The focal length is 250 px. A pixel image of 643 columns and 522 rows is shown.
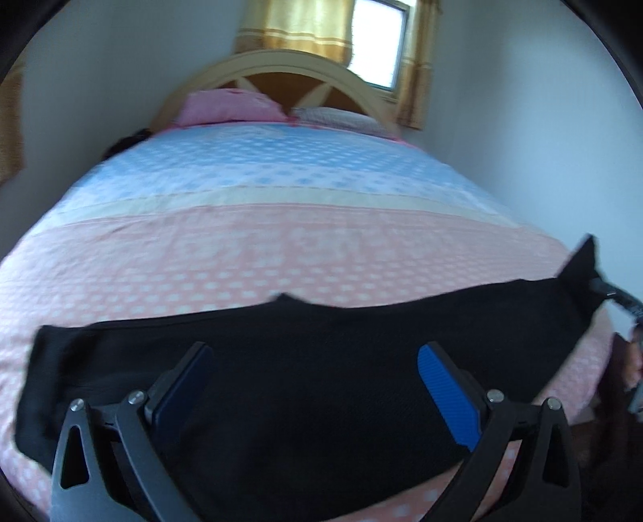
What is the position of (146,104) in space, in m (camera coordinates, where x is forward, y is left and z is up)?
(1.159, 1.229, 1.246)

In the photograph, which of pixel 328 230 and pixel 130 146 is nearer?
pixel 328 230

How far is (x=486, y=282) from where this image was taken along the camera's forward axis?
0.952ft

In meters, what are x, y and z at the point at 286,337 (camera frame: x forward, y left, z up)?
(0.184, 0.021, -0.049)

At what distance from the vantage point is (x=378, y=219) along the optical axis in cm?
39.1

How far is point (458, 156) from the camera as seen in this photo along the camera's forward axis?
1.81 metres

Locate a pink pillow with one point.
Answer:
(229,107)

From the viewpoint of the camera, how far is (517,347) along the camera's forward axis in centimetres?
19.5

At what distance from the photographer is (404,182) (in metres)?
0.60

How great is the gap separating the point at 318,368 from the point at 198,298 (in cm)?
13.0

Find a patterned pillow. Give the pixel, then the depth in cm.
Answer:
[338, 119], 132.7 cm

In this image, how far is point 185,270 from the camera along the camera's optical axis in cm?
24.1

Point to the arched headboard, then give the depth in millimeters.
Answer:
[297, 68], 1266 millimeters

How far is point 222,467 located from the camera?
107 millimetres

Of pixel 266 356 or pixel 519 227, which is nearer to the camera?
pixel 266 356

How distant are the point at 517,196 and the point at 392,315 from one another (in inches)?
73.35

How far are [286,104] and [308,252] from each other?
1656mm

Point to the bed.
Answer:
(281,249)

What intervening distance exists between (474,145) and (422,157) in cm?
111.1

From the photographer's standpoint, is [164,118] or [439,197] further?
[164,118]

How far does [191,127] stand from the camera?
3.308 ft
